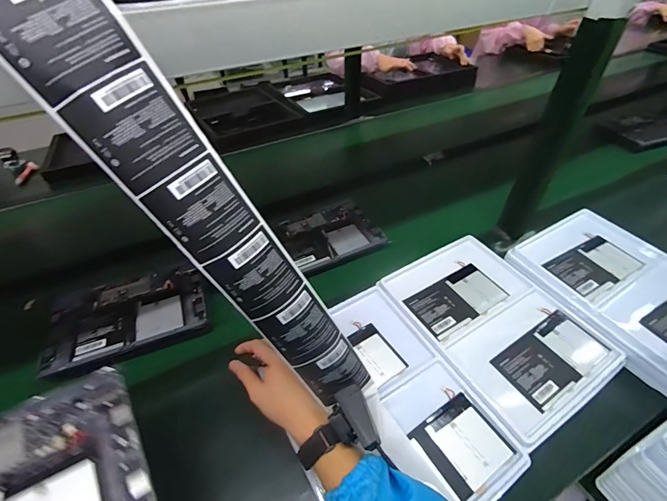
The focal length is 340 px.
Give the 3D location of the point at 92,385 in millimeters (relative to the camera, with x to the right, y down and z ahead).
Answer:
(-266, 149, 378)

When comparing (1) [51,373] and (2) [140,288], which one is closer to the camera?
(1) [51,373]

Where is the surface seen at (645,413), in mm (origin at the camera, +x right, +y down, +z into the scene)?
(452, 236, 496)

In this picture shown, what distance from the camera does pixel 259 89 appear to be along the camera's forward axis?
1.158 meters

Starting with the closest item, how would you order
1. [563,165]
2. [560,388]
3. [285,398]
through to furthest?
[285,398] → [560,388] → [563,165]

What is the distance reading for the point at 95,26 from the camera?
256 mm

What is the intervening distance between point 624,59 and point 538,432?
1983 millimetres

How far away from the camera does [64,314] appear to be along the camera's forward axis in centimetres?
59.4

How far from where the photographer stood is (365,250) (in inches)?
27.39

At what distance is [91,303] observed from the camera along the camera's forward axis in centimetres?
60.8

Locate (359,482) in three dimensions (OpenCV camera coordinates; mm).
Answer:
(27, 244, 359)

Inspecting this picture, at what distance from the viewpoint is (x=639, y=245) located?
26.32 inches

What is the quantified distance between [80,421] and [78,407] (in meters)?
0.015

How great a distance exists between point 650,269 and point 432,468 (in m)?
0.539

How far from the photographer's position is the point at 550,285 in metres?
0.603

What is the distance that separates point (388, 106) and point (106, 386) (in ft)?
3.785

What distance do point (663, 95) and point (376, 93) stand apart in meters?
1.025

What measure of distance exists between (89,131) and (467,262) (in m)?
0.604

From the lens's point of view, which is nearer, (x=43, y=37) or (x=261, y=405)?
(x=43, y=37)

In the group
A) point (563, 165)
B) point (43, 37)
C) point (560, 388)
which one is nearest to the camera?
point (43, 37)

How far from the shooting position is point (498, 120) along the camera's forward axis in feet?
4.049

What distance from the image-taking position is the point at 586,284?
59.1 cm

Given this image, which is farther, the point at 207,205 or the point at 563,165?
the point at 563,165
